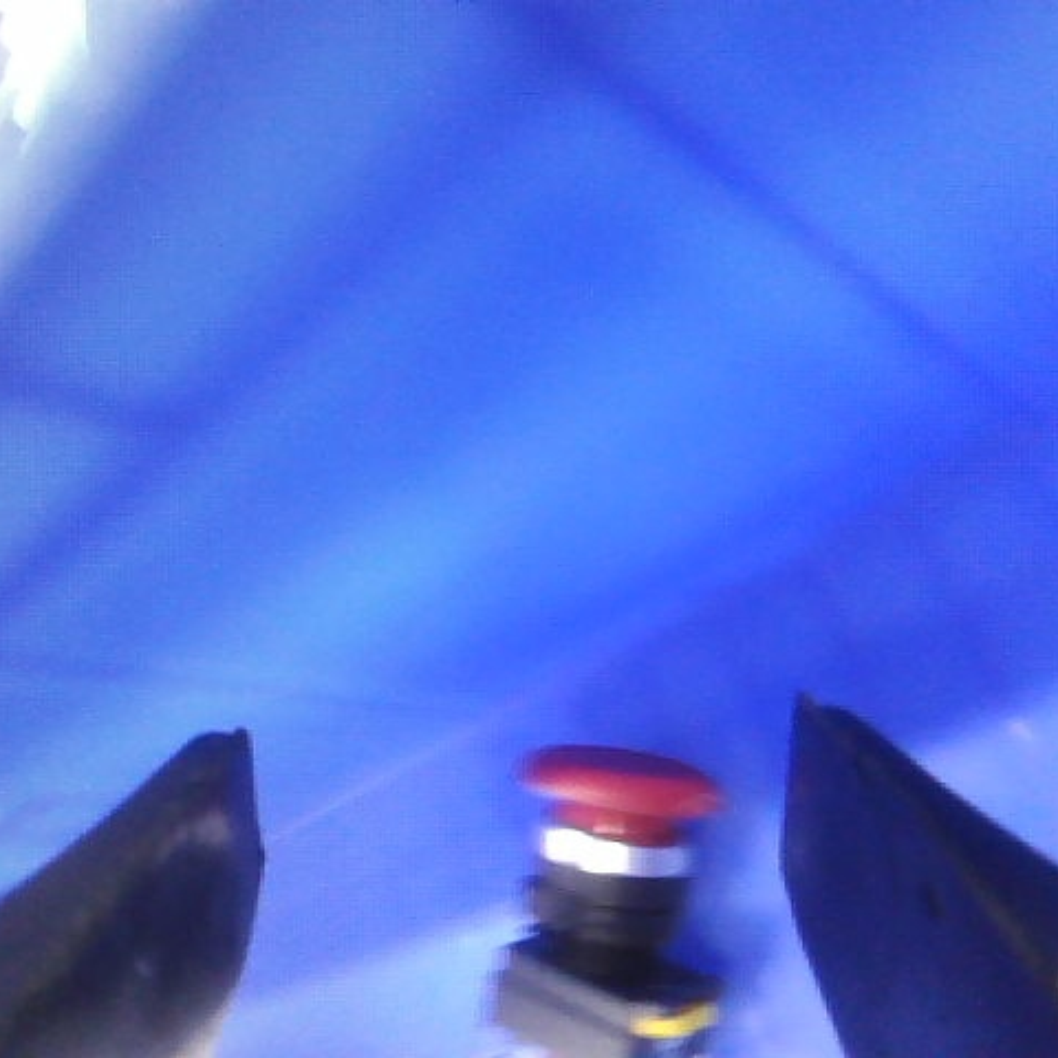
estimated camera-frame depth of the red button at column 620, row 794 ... 20 centimeters
